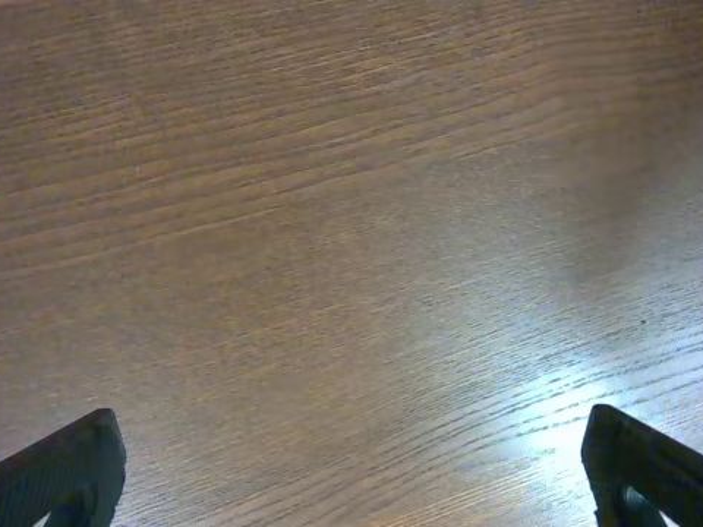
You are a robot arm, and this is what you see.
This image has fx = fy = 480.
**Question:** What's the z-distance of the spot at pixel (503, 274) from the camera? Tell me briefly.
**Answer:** The camera is 24.3 cm from the spot at pixel (503, 274).

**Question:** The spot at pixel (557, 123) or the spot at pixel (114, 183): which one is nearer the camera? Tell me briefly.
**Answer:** Should be the spot at pixel (114, 183).

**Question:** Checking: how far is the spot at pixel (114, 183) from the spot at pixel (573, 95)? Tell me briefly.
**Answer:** 21.9 cm or so.

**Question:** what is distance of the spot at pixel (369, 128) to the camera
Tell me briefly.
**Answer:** About 21.8 cm from the camera.

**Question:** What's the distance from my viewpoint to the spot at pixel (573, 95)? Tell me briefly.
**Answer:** That's 23.4 cm.

